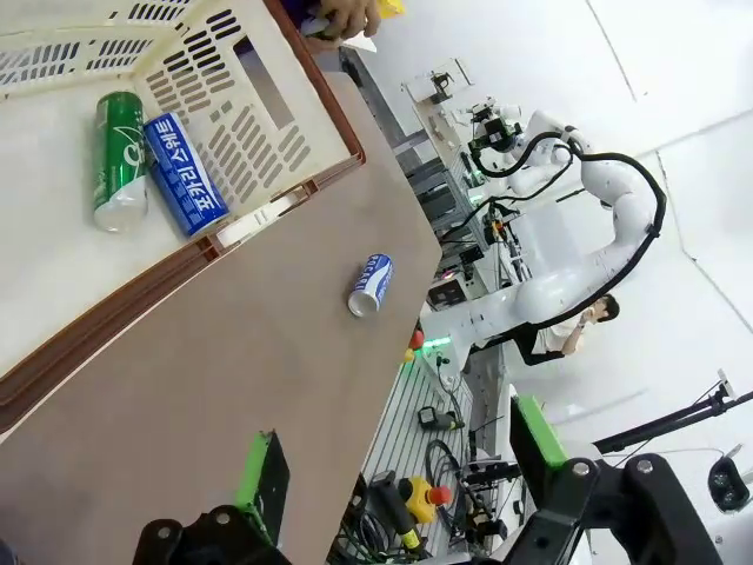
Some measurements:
The blue can @ <367, 297> width? Use a full sentence. A gripper closing on the blue can @ <367, 297> needs an opening of about 49 millimeters.
Which sits closer to the camera, the blue can @ <367, 297> or the basket @ <271, 132>, in this frame? Use a full sentence. Of the blue can @ <367, 297> and the basket @ <271, 132>, the camera is closer to the basket.
